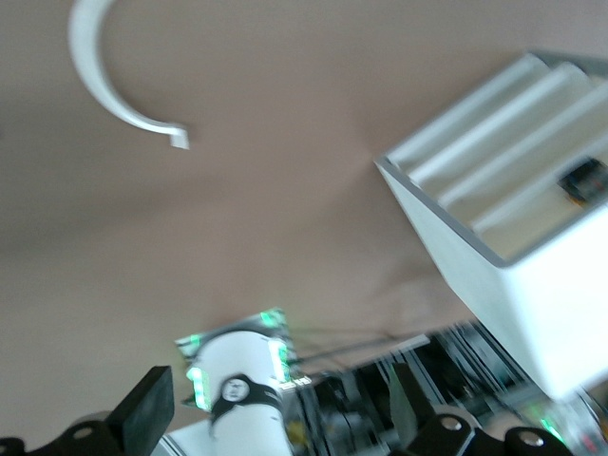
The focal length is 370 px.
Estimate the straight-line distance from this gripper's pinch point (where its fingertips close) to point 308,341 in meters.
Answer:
0.612

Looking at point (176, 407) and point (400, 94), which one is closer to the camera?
point (400, 94)

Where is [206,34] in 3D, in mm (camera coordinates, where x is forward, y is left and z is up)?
(413, 113, 223)

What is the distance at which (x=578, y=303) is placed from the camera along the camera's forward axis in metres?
0.392

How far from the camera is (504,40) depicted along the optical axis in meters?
0.515

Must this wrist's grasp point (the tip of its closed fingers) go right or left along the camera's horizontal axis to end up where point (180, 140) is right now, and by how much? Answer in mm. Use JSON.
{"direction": "left", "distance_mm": 145}

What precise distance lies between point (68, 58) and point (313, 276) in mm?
463

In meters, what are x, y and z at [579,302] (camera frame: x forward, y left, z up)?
(0.391, -0.292, -0.076)

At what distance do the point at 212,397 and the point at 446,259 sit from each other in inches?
17.35

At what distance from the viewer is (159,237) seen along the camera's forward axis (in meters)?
0.531

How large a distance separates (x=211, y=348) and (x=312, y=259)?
24.4cm

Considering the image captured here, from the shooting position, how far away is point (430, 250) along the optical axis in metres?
0.650

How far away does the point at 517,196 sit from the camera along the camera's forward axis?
1.260ft

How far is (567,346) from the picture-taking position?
439mm

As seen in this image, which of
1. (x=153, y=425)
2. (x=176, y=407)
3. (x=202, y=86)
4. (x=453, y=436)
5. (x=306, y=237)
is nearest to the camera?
(x=453, y=436)

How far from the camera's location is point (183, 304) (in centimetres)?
61.0

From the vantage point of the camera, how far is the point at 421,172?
49.2 cm

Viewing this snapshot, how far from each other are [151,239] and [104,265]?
7.8 cm

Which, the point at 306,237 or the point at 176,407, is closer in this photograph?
the point at 306,237

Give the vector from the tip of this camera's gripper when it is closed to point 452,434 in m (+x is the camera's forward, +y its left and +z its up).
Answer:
(-0.066, -0.050, 0.008)

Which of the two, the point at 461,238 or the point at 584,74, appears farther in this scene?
the point at 584,74

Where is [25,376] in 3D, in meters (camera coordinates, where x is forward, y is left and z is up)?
(0.598, 0.462, -0.237)

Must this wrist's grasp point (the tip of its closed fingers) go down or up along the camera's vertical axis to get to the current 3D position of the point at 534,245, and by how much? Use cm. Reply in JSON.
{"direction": "up", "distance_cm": 5.0}

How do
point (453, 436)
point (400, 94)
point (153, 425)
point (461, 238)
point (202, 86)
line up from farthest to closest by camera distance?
point (400, 94) > point (202, 86) > point (461, 238) > point (153, 425) > point (453, 436)

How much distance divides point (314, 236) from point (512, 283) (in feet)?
1.059

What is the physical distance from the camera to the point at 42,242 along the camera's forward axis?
1.599 feet

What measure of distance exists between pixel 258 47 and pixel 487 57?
0.329m
